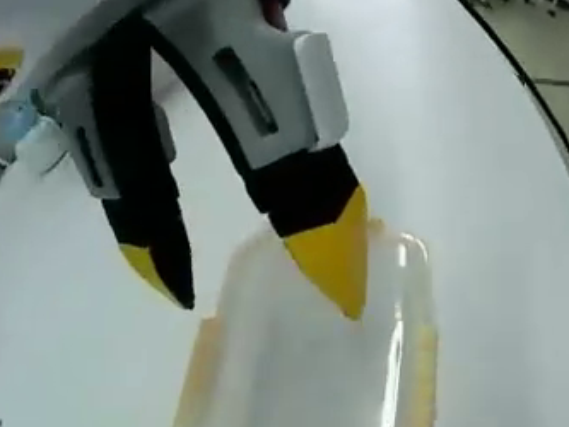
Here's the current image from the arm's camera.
<question>What's the camera's distance to the point at (376, 222) (centimeters)? Just the number.</question>
<answer>27.7</answer>
<question>I need the actual distance from the point at (272, 257) to the point at (404, 79), not the on-screen one. Measure in centimeters. Just the number.</question>
<answer>26.8</answer>
<question>What distance separates the point at (469, 101) from the camera (centimeters)? Just the number.</question>
<answer>33.7</answer>
<question>Which is the more distant of the point at (98, 168) and the point at (272, 257)?</question>
<answer>point at (272, 257)</answer>
<question>From the viewpoint of this shot, is the point at (532, 48) under 300 centimeters away?</question>
<answer>yes</answer>
<question>Find which of the point at (151, 5) and the point at (404, 79) lies farther from the camera.</question>
<answer>point at (404, 79)</answer>
